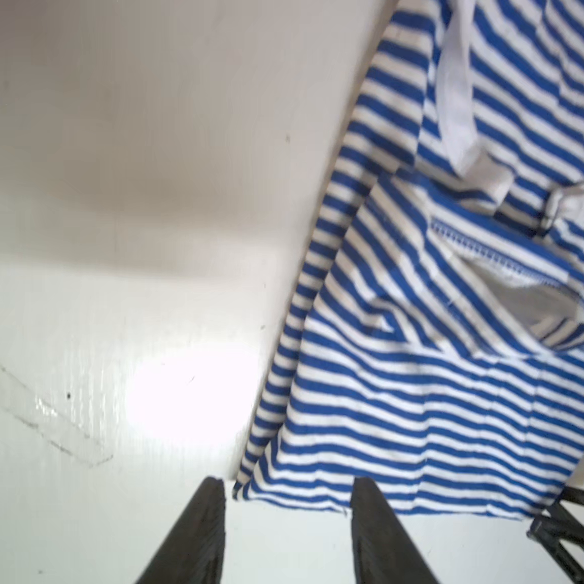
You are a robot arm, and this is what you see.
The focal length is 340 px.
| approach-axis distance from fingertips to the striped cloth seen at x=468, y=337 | 7.9 cm. |
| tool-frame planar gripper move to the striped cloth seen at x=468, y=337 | Right: 8.9 cm, then up: 0.0 cm. |
